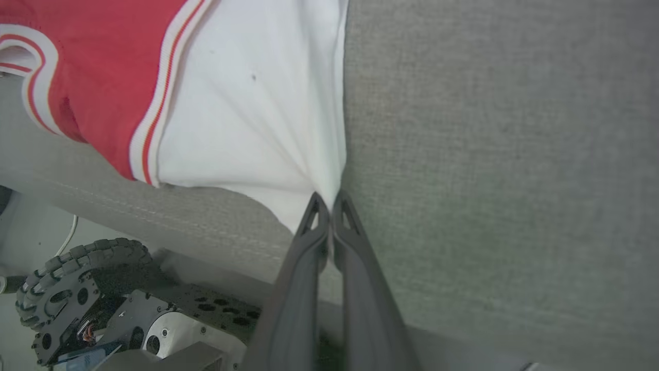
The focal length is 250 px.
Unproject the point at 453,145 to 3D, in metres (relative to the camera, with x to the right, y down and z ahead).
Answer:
(0.049, -0.014, 0.098)

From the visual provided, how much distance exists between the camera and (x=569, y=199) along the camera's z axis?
86mm

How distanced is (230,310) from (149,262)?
0.661 feet

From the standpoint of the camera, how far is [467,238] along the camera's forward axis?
9.9 centimetres

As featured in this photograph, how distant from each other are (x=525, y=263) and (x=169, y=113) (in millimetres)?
177

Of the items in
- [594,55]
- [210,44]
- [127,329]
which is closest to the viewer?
[594,55]

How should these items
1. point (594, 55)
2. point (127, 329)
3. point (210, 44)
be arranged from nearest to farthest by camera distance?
1. point (594, 55)
2. point (210, 44)
3. point (127, 329)

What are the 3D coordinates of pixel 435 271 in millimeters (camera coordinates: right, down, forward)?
(46, 38, 106)

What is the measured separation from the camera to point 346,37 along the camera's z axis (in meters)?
0.115

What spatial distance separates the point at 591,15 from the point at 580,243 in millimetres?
88

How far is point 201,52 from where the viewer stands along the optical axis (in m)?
0.124

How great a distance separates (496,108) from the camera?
3.79 inches

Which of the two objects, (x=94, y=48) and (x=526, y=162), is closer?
(x=526, y=162)

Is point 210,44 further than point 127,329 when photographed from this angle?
No

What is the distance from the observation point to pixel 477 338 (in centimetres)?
10.7

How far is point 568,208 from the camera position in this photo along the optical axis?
0.086 m

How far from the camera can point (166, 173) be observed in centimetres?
13.8

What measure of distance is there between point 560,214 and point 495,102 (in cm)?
4.7

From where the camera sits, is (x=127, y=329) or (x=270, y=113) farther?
(x=127, y=329)

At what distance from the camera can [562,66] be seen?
0.302 feet

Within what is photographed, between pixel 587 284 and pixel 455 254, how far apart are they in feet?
0.145

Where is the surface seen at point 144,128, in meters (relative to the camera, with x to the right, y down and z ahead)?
(-0.099, -0.029, 0.134)

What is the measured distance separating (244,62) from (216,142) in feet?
0.135
